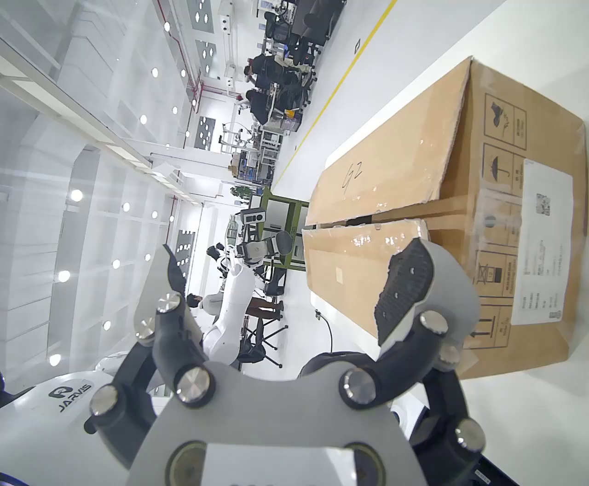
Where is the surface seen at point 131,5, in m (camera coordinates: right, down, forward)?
(-2.880, -4.311, 3.646)

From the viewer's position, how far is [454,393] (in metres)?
0.066

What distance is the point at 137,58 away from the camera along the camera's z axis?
4.216 meters

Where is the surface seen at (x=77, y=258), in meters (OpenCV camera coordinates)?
(-4.006, 0.453, 4.066)

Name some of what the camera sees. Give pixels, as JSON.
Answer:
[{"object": "box", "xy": [391, 184]}]

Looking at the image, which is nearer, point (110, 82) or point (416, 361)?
point (416, 361)

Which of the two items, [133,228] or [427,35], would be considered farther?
[133,228]

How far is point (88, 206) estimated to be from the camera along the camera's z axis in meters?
4.147

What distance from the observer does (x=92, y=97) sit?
3.586 m

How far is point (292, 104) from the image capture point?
13.122 feet

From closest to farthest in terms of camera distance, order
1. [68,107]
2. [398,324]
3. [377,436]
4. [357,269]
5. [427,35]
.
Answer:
1. [377,436]
2. [398,324]
3. [357,269]
4. [427,35]
5. [68,107]

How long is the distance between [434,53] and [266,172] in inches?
191.14

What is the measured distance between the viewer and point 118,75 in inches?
154.70

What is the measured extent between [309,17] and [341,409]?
13.784ft

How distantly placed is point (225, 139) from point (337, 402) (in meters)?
6.817

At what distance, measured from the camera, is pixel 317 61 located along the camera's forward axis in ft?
11.884

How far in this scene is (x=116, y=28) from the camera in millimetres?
3559

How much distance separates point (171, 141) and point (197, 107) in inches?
49.27
